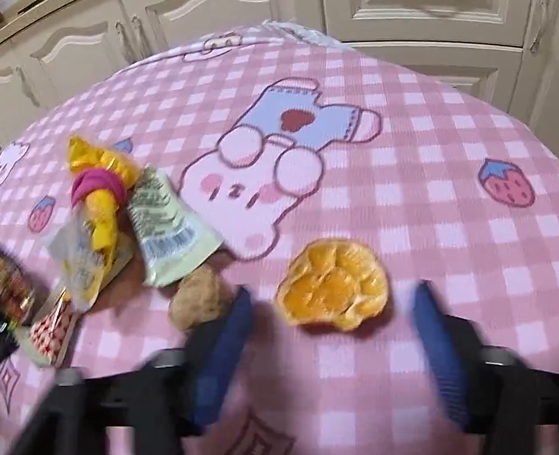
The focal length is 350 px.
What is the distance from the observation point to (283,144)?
0.606ft

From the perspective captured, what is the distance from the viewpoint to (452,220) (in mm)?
136

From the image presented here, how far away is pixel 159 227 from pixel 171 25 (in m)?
0.623

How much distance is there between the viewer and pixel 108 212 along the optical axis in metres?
0.144

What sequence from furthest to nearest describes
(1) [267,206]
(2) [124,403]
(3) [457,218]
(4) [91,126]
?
(4) [91,126]
(1) [267,206]
(3) [457,218]
(2) [124,403]

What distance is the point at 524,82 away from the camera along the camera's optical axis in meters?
0.570

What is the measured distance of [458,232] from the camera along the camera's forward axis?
0.132 meters

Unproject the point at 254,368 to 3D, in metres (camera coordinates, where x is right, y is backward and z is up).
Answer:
(-0.010, -0.120, -0.051)

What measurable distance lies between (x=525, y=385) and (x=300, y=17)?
0.661 metres

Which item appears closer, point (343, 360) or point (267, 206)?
point (343, 360)

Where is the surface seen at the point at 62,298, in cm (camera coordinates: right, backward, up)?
(-10.9, -14.8, -3.6)

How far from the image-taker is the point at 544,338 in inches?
3.83

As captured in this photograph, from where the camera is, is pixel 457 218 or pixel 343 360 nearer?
pixel 343 360

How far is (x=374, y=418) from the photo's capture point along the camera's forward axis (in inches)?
3.95

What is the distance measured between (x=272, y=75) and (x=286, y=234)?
5.34 inches

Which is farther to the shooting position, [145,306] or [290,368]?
[145,306]

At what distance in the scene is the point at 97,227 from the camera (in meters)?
0.136

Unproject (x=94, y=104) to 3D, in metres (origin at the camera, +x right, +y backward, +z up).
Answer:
(-0.172, -0.274, 0.106)

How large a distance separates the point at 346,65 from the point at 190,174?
0.131 m

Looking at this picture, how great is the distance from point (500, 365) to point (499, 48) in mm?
707

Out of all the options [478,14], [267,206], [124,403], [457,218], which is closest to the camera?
[124,403]

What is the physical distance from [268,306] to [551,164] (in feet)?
0.514

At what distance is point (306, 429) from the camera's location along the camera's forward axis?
0.340 feet
